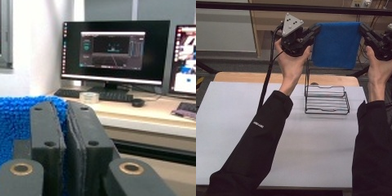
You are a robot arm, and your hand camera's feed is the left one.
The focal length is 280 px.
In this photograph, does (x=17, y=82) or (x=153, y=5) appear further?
(x=153, y=5)

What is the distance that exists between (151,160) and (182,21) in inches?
34.83

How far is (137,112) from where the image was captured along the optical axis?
4.515 feet

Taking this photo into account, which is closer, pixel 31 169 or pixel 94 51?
pixel 31 169

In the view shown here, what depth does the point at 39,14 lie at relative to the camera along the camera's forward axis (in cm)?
143.1

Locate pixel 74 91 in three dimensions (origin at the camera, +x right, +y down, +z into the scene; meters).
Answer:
(-0.138, -0.037, 1.635)

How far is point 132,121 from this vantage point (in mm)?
1288

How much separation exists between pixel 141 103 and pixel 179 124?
0.272m

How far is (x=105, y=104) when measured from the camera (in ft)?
4.864

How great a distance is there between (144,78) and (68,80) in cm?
46.2

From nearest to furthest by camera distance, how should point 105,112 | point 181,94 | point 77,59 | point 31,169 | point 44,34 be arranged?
point 31,169
point 105,112
point 44,34
point 181,94
point 77,59

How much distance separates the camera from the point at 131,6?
185.0cm

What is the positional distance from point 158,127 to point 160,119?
0.043m

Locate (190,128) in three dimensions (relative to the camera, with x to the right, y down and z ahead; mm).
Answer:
(363, 126, 1239)

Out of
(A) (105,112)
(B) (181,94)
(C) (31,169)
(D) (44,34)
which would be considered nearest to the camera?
(C) (31,169)

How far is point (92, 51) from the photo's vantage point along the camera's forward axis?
1738 millimetres

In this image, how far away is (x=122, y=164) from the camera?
0.072m

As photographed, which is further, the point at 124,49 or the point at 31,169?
the point at 124,49

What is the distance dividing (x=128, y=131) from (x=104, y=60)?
22.55 inches

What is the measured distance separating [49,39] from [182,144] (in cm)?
87.5

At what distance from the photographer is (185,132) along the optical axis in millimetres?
1248

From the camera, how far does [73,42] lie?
69.27 inches

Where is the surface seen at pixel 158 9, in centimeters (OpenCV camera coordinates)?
(34.6, -53.0, 180.8)
